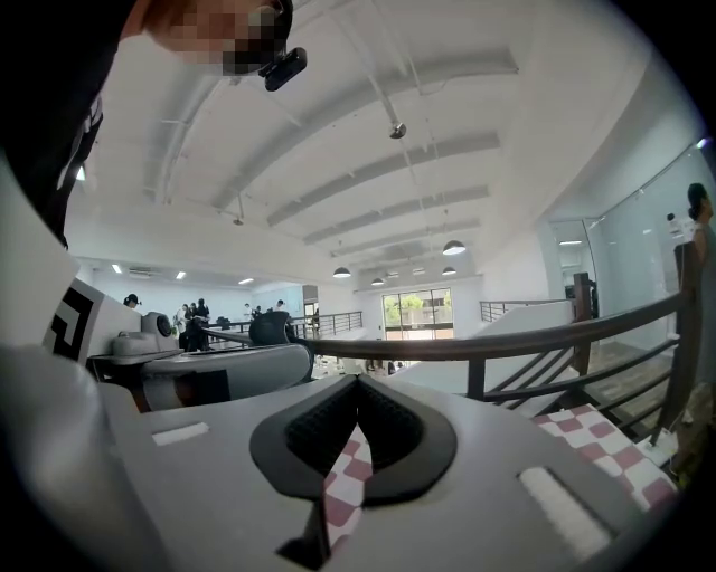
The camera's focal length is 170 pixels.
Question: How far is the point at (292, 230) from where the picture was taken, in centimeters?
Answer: 479.1 centimeters

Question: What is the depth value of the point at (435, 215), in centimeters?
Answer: 417.6 centimeters

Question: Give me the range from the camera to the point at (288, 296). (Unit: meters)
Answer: 5.454 meters

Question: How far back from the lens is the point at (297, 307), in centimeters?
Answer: 545.5 centimeters

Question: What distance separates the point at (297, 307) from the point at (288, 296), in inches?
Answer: 19.3 inches

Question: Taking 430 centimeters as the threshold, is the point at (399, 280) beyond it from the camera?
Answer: Yes

